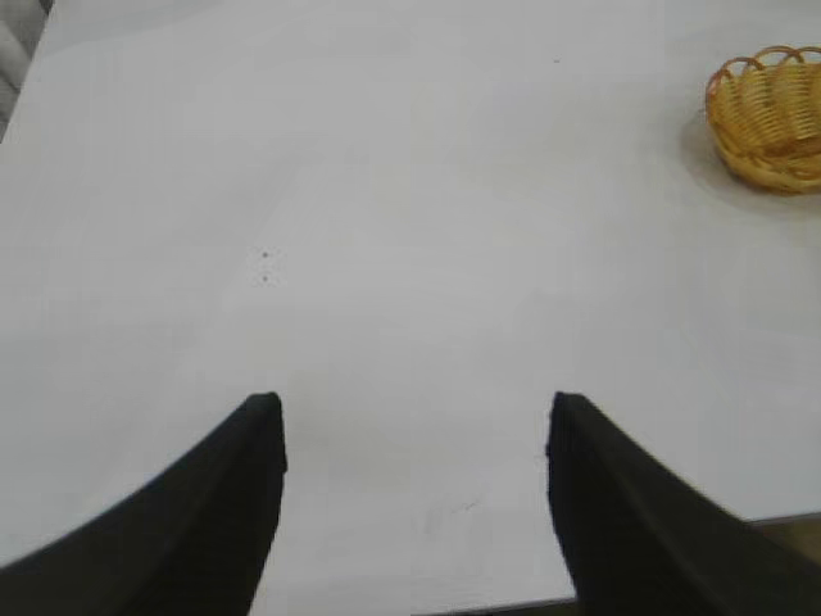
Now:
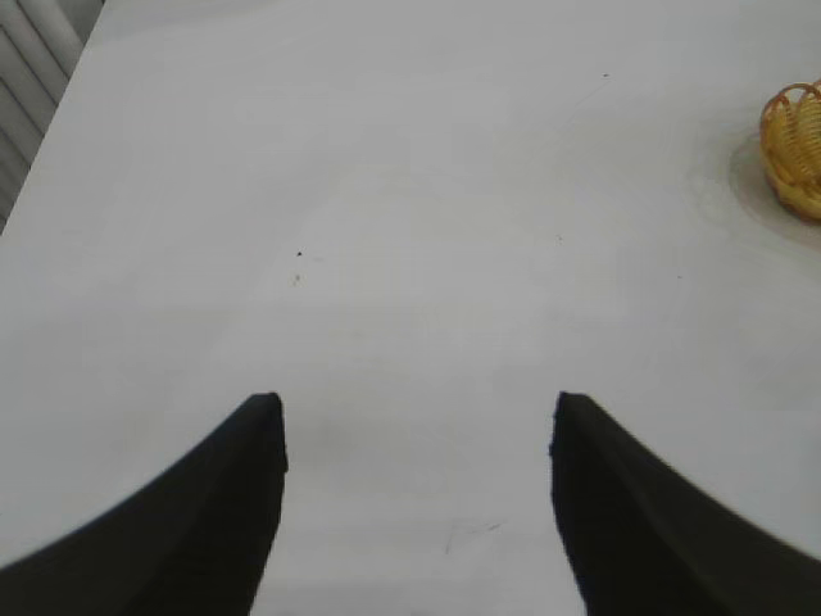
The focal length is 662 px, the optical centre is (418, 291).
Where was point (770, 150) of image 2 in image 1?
[717, 124]
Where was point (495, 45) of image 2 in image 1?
[447, 36]
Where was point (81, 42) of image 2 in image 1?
[28, 55]
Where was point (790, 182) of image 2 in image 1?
[738, 154]
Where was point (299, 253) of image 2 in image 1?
[265, 253]
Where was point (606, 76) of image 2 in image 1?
[557, 61]
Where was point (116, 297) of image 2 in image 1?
[83, 308]
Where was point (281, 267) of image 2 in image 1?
[249, 268]
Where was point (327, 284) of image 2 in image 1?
[296, 281]
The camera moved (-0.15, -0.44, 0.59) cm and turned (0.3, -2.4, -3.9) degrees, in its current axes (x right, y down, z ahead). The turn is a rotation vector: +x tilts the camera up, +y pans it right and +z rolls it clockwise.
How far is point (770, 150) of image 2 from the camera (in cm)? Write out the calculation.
Match in image 1: (717, 124)
Lens distortion: small
Corrected for the turn = (717, 124) rotated by (-0.3, 2.4, 3.9) degrees = (761, 146)
Shift in x = 761 - 770 = -9 px, too small to triangulate
Estimated depth: about 42.3 cm
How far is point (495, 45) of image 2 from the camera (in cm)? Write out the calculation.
Match in image 1: (447, 36)
Lens distortion: small
Corrected for the turn = (447, 36) rotated by (-0.3, 2.4, 3.9) degrees = (492, 43)
Shift in x = 492 - 495 = -3 px, too small to triangulate
Estimated depth: about 56.0 cm
